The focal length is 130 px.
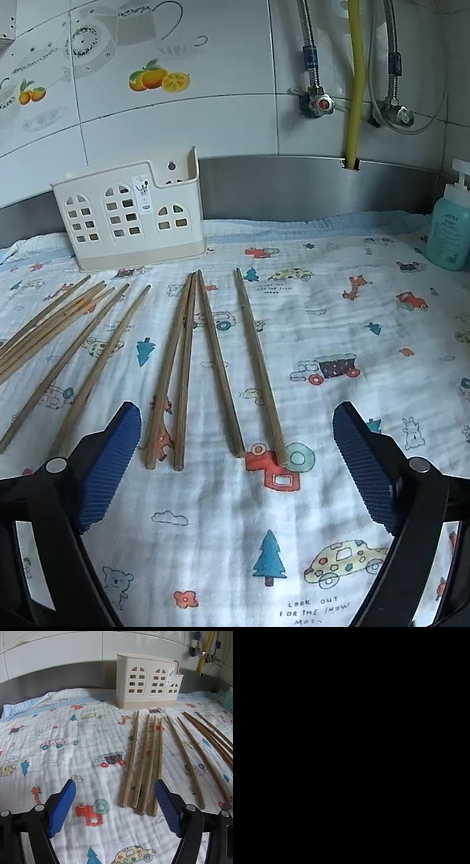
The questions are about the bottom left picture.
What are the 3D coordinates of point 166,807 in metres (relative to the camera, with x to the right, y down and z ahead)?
(0.036, 0.043, 0.082)

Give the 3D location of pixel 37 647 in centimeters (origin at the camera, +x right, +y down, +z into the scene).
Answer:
(-24.1, -30.7, 25.7)

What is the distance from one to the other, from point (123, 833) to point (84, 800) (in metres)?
0.07

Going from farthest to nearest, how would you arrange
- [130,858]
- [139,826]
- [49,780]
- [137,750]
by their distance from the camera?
[137,750] > [49,780] > [139,826] > [130,858]

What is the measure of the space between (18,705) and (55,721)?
185 millimetres

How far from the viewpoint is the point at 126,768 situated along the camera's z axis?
20.1 cm

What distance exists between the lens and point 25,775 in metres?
0.18

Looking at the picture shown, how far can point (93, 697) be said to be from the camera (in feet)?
1.23

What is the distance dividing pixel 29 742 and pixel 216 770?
1.255 ft

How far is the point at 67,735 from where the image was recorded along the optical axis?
0.25 m

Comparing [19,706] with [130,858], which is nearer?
[130,858]

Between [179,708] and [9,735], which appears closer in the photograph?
[9,735]

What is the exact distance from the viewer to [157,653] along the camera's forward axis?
1.244ft

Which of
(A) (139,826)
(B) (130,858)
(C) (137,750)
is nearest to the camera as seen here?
(B) (130,858)

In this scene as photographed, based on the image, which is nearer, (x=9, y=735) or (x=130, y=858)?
(x=130, y=858)

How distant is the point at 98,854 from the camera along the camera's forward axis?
0.11 metres

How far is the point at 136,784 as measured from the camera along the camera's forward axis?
0.18 m

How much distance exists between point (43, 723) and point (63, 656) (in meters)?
0.23

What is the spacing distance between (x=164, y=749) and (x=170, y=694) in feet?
0.67

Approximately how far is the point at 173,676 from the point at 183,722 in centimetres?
13.1

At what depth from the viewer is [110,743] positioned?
0.784 ft

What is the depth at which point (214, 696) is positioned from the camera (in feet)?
1.66

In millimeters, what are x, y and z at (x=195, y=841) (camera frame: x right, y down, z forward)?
(38, 44, 41)
